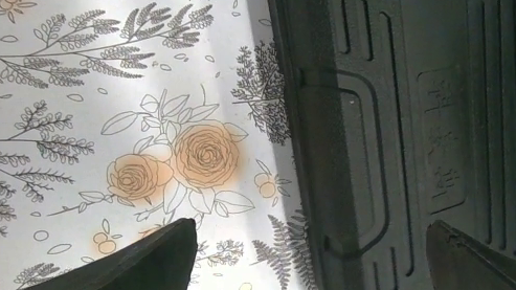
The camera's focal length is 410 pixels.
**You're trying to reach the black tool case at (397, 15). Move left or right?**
Right.

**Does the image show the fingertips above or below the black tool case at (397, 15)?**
The fingertips appear below the black tool case at (397, 15) in the image.

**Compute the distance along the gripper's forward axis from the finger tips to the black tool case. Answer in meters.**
I'd say 0.114 meters.

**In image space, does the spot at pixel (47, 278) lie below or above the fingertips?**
In the image, the spot at pixel (47, 278) is below the fingertips.

